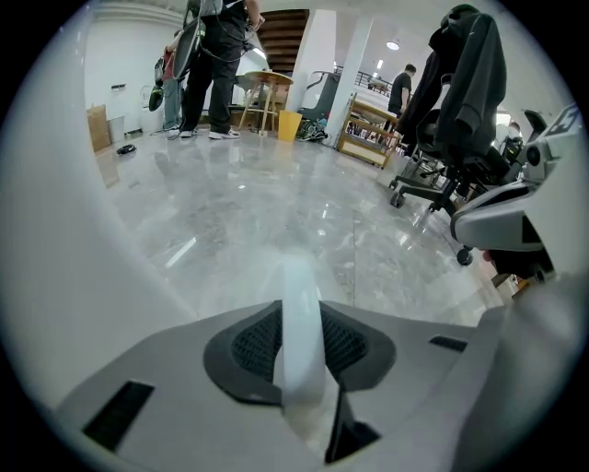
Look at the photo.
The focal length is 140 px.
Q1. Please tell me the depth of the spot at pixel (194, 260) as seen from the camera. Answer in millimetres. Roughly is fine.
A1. About 167mm from the camera.

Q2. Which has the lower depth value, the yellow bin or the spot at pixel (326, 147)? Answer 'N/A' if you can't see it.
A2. The nearer one is the yellow bin.

